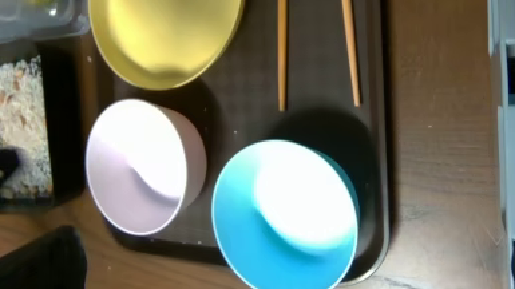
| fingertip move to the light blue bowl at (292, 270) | 0.000 metres right / 0.196 metres down / 0.188 metres forward |
